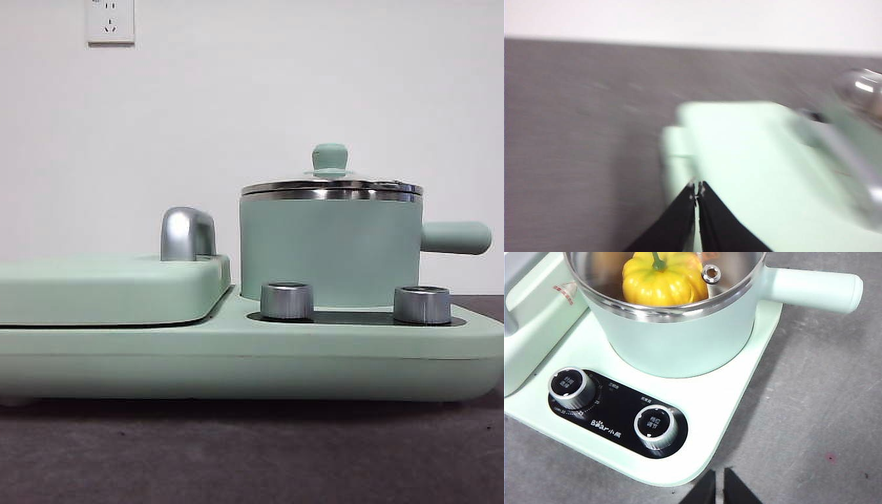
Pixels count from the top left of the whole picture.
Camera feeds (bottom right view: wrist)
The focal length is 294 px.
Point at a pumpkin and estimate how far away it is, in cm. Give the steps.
Pixel: (664, 277)
Endpoints: (622, 279), (702, 279)
Span in the image = 702 - 622 = 80 px
Actual span: about 7.3 cm
Depth = focal length * actual span / span in the image = 294 * 7.3 / 80 = 26.8 cm
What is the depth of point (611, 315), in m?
0.21
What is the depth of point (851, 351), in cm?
35.8
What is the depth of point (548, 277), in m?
0.28
